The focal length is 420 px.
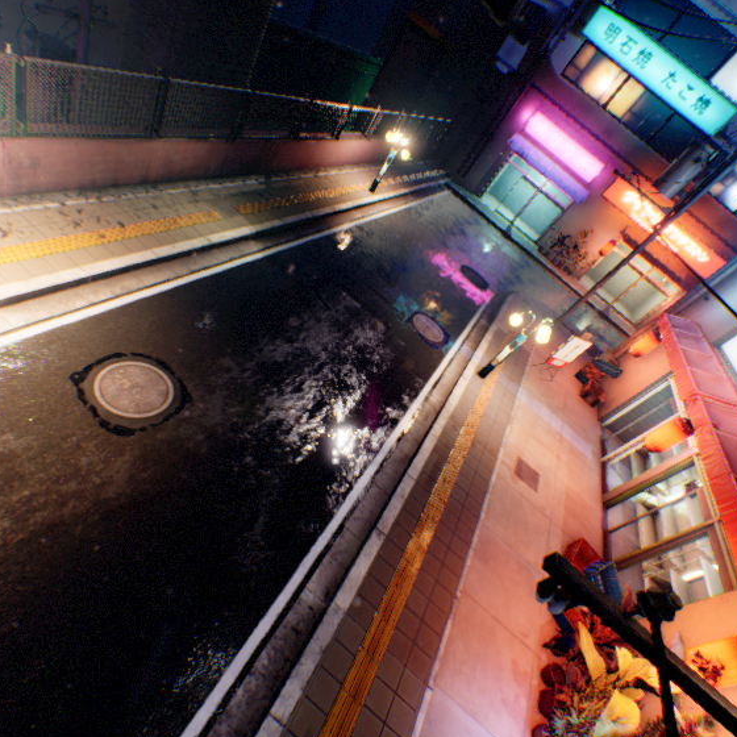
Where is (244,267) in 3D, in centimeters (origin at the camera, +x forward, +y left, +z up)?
(964, 282, 228)

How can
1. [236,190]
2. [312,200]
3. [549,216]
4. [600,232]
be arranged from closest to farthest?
[236,190] → [312,200] → [600,232] → [549,216]

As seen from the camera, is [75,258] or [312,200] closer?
[75,258]

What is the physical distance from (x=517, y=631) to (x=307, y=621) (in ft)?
11.9

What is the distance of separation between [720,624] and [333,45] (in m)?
39.6

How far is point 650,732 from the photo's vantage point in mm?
5353

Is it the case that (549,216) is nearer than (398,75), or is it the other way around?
(398,75)

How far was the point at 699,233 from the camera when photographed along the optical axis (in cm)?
2108

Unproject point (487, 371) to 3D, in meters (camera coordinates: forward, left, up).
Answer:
(11.31, -3.22, -0.09)

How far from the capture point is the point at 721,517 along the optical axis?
19.7 ft

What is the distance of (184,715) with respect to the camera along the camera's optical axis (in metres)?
4.32

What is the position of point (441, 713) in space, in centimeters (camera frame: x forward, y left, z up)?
(537, -95, -446)

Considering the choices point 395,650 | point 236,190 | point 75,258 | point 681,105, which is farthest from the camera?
point 681,105

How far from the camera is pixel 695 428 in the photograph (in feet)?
25.9

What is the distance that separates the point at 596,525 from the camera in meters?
9.81

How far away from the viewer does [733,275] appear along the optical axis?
1288 cm

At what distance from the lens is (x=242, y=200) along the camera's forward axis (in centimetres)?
1109

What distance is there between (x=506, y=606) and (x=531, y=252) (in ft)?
68.0

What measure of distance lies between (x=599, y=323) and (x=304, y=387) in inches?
774

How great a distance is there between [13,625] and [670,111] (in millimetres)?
27761

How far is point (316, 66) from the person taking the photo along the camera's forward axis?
32.9 metres

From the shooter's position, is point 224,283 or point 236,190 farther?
point 236,190

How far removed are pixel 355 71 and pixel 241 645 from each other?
44054mm
